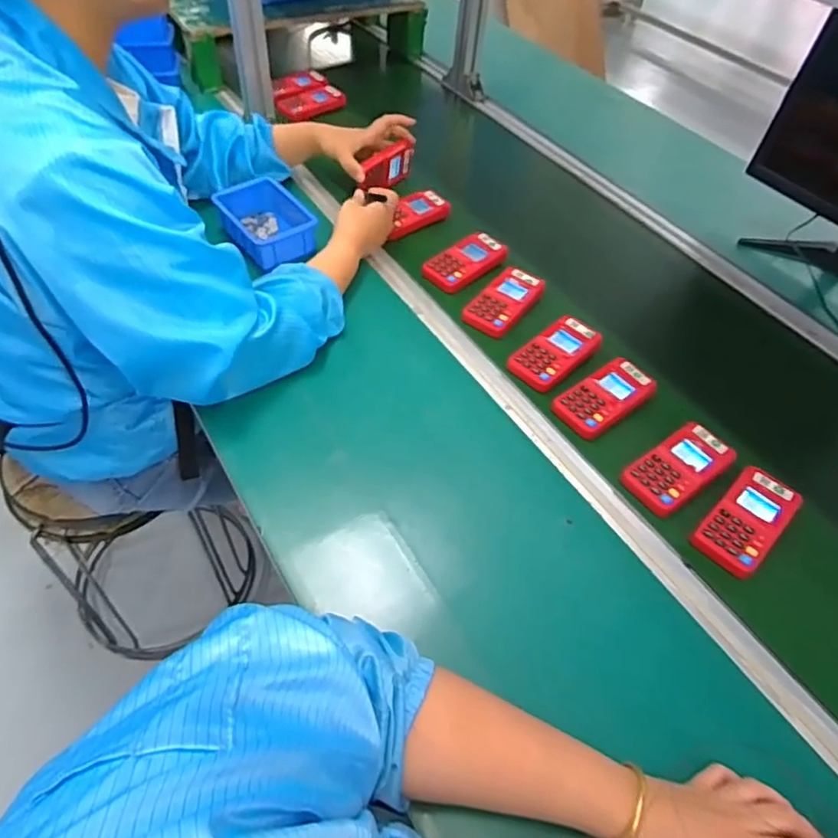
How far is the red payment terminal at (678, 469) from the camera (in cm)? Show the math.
Opposite edges: (638, 501), (716, 436)
Physical size ≈ 10.8 cm
Apparent size = √((716 − 638)² + (501 − 436)²) = 102 px
Focal length ≈ 610 px
Distance from the camera = focal length × physical size ÷ apparent size = 610 × 10.8 ÷ 102 = 64.6 cm
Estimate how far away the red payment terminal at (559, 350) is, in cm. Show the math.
Opposite edges: (521, 380), (590, 327)
Physical size ≈ 11.0 cm
Apparent size = √((590 − 521)² + (380 − 327)²) = 87 px
Distance from the camera = focal length × physical size ÷ apparent size = 610 × 11.0 ÷ 87 = 77.1 cm
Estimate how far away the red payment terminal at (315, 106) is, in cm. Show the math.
Opposite edges: (278, 115), (344, 93)
Physical size ≈ 13.4 cm
Apparent size = √((344 − 278)² + (115 − 93)²) = 70 px
Distance from the camera = focal length × physical size ÷ apparent size = 610 × 13.4 ÷ 70 = 116.8 cm
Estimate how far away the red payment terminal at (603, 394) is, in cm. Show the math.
Opposite edges: (566, 425), (641, 370)
Physical size ≈ 10.9 cm
Apparent size = √((641 − 566)² + (425 − 370)²) = 93 px
Distance from the camera = focal length × physical size ÷ apparent size = 610 × 10.9 ÷ 93 = 71.5 cm
